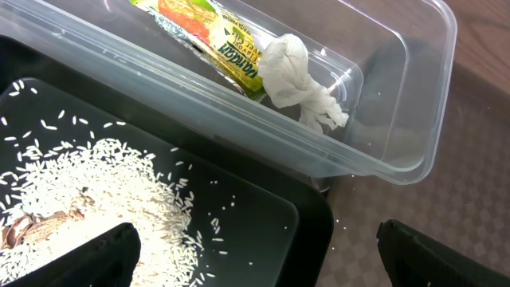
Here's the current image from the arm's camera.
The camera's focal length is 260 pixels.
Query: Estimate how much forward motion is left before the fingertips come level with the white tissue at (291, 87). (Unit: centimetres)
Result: 12.2 centimetres.
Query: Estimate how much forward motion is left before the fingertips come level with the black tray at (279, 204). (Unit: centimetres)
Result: 10.4 centimetres.
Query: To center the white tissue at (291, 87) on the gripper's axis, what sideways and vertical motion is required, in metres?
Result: Right 0.026 metres, then up 0.025 metres.
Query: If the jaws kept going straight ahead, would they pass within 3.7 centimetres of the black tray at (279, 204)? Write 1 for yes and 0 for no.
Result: 0
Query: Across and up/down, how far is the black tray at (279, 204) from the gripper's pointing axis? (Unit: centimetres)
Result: Right 2.0 centimetres, then down 7.0 centimetres.
